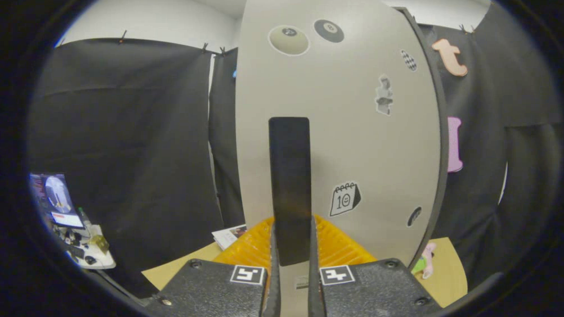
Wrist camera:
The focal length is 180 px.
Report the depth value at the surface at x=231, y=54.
~113.2 cm

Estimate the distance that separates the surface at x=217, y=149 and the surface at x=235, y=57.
~78.1 cm

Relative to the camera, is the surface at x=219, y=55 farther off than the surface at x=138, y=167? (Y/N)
Y

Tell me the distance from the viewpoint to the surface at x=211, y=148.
~124.6 cm

